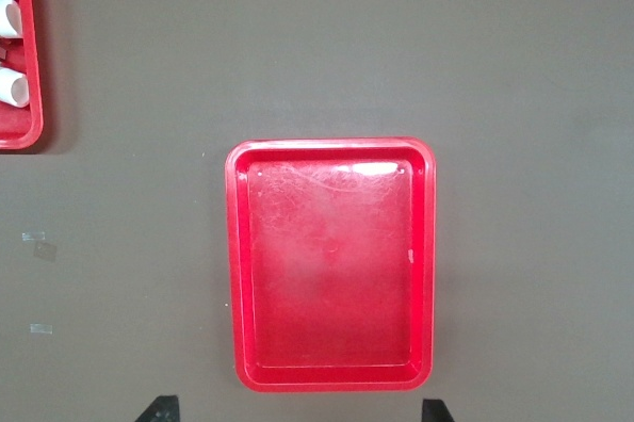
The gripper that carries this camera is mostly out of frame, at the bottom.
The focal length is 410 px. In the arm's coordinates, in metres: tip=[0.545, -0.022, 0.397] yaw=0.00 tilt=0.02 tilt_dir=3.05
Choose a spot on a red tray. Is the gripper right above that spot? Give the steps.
Red tray: pixel (329, 268)
Spot straight below the gripper: (326, 267)
Gap right in the picture ≈ 0.004 m
Gap up in the picture ≈ -0.001 m
Picture right, in the arm's axes = (cos(yaw), sin(yaw)) = (cos(0.00), sin(0.00)) = (1.000, 0.000)
Picture up, in the arm's axes = (-sin(yaw), cos(yaw)) = (0.000, 1.000)
Move = gap right × picture right + gap up × picture up = 0.004 × (1.000, 0.000) + (-0.001) × (0.000, 1.000) = (0.004, -0.001) m
Goal = tip + move = (0.545, -0.022) + (0.004, -0.001) = (0.549, -0.023) m
Distance to move = √(0.004² + (-0.001)²) = 0.004 m
Lined up (within 0.02 m)? 0.004 < 0.02, so yes
